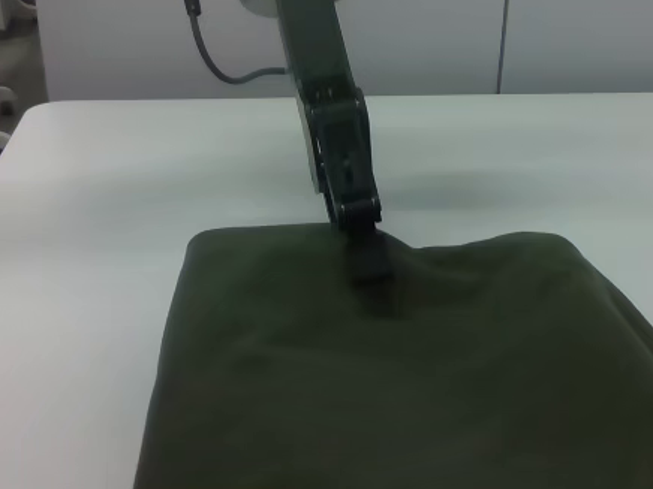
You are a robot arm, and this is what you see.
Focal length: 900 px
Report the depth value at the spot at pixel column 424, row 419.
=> 0.357 metres
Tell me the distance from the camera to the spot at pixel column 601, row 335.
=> 0.406 metres
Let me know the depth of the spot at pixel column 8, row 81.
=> 3.084 metres
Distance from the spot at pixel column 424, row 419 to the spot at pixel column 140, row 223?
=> 0.248 metres
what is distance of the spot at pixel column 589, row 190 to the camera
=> 0.589 metres
